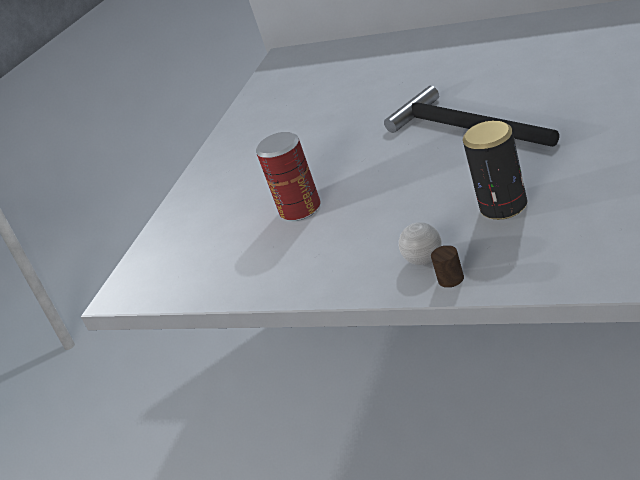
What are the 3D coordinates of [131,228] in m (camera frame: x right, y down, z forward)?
(-0.535, -0.033, 2.965)

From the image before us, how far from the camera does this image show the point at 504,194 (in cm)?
139.5

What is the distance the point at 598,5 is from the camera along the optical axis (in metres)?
1.87

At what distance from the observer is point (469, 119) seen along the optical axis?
5.333 ft

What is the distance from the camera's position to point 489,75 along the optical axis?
177.4cm

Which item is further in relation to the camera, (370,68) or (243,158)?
(370,68)

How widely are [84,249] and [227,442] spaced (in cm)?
102.2

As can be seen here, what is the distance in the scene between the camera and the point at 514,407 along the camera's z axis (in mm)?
1975

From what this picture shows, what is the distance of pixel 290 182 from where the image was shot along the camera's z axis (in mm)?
1530

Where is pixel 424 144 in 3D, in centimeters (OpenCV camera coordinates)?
(16.5, -15.1, 164.8)

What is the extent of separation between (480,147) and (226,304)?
408mm

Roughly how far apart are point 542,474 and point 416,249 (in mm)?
669

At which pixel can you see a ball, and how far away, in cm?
(419, 243), 135.4 cm

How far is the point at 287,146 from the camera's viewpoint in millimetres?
1509

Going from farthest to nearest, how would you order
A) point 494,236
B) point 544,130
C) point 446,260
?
point 544,130 → point 494,236 → point 446,260

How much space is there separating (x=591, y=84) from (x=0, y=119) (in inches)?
111.03

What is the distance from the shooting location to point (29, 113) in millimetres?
3905

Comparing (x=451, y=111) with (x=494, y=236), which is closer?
(x=494, y=236)
